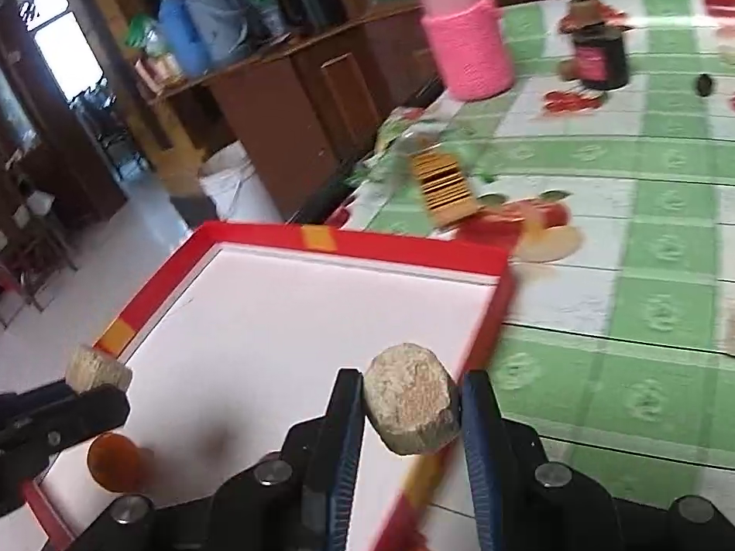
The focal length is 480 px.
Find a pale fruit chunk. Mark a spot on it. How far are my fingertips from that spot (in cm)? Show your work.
Where the fingertips would meet: at (412, 396), depth ≈ 12.9 cm
Pale fruit chunk: at (407, 388), depth ≈ 11.0 cm
Forward = object depth - fingertip depth = 11.0 - 12.9 = -1.9 cm
Right of the fingertips ≈ -0.1 cm
Down from the fingertips ≈ -0.7 cm
Distance = √(forward² + right² + down²) = √((-1.9)² + (-0.1)² + (-0.7)²) = 2.0 cm
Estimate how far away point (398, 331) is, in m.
0.263
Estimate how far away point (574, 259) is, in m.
0.269
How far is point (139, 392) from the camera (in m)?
0.282
